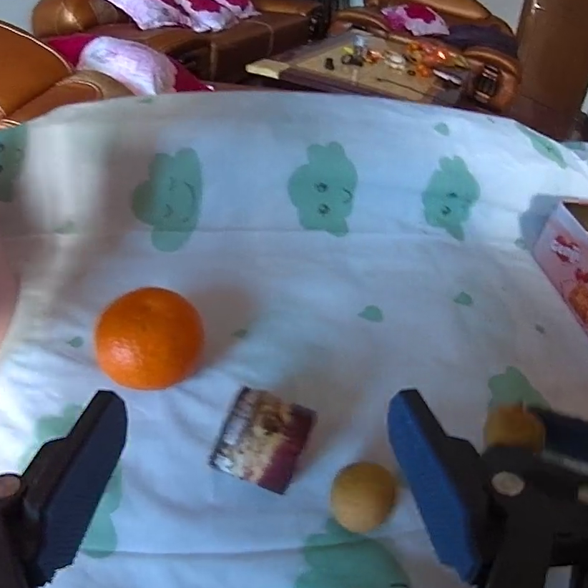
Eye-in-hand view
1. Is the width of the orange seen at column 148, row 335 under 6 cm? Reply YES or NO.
YES
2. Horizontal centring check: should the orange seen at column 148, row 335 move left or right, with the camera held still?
right
